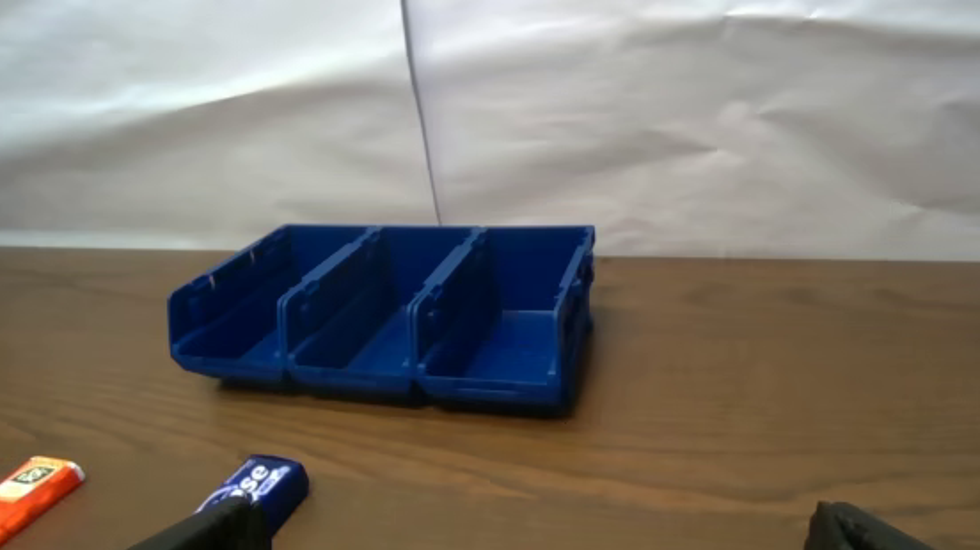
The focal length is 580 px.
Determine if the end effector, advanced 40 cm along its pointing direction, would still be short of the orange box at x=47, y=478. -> no
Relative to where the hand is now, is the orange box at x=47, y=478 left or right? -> left
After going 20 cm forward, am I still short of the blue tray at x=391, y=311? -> yes
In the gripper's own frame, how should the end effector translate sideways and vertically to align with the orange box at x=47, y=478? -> 30.9 cm left; 17.7 cm down
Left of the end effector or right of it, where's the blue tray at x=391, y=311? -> left
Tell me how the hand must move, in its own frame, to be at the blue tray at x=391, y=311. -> 14.3 cm left; 16.2 cm down; 38.7 cm forward
